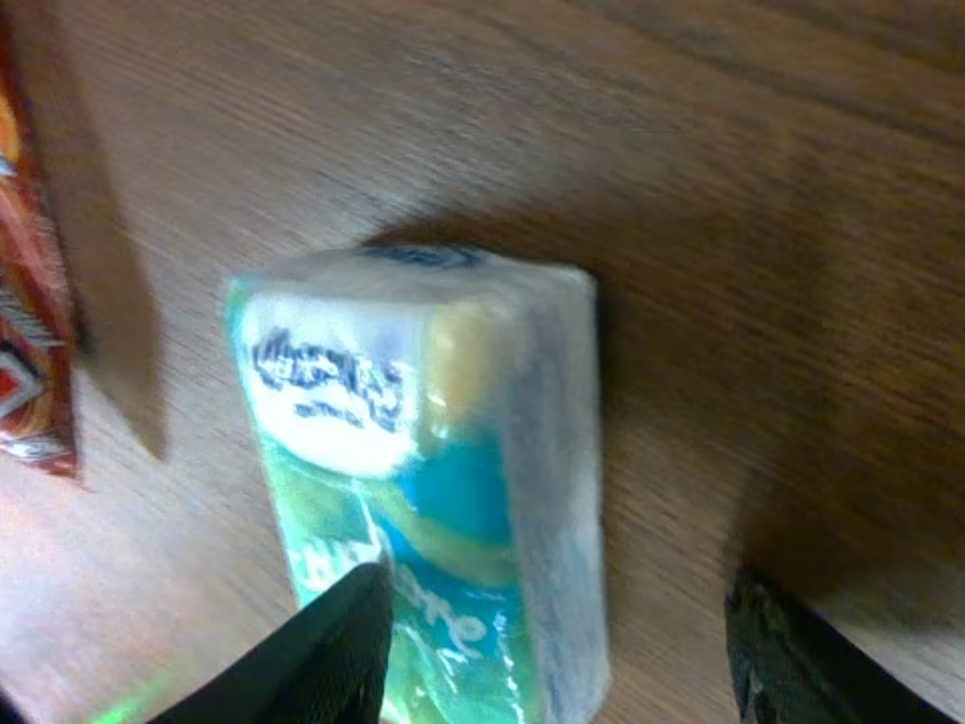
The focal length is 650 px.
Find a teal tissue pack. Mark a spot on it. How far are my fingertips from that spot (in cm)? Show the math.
Where the fingertips would meet: pixel (557, 599), depth: about 9.5 cm
Teal tissue pack: pixel (415, 348), depth: about 7.2 cm
Ahead = object depth - fingertip depth = 7.2 - 9.5 = -2.3 cm
Right of the fingertips: about -1.6 cm
Down from the fingertips: about -3.6 cm
Straight-line distance = sqrt(ahead^2 + right^2 + down^2) = sqrt((-2.3)^2 + (-1.6)^2 + (-3.6)^2) = 4.6 cm
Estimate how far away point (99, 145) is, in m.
0.147
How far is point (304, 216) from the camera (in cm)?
11.8
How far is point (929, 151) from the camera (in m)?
0.066
